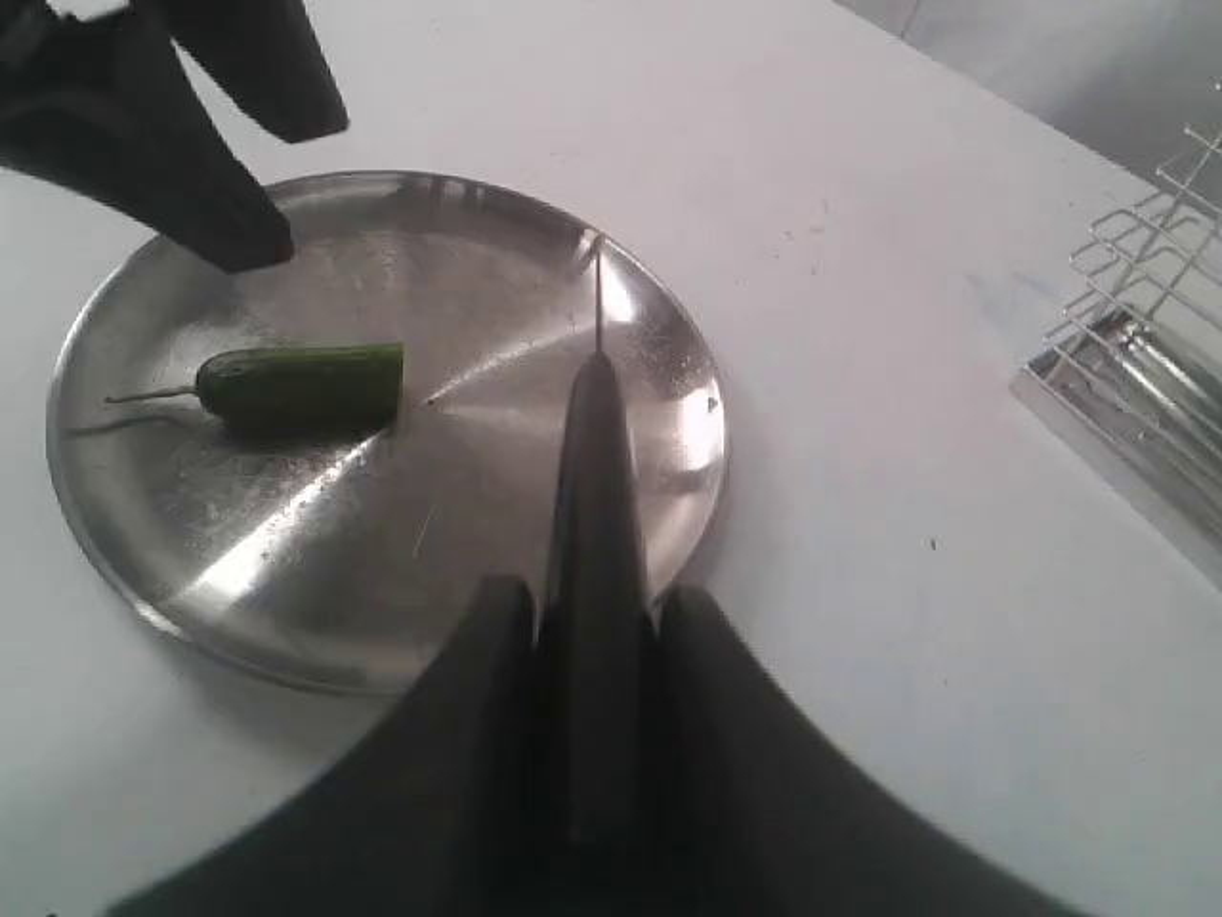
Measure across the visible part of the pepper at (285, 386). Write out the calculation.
Actual size ≈ 10.1 cm
Endpoints: (155, 390), (399, 384)
Apparent size = √((399 - 155)² + (390 - 384)²) = 244 px
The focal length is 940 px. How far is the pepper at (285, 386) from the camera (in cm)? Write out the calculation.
Depth = focal length · actual size / apparent size = 940 · 10.1 / 244 = 38.9 cm
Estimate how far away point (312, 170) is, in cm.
53.3
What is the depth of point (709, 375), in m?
0.450
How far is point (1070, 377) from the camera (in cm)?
50.0
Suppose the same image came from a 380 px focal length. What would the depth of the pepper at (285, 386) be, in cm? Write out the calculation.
Depth = focal length · actual size / apparent size = 380 · 10.1 / 244 = 15.7 cm
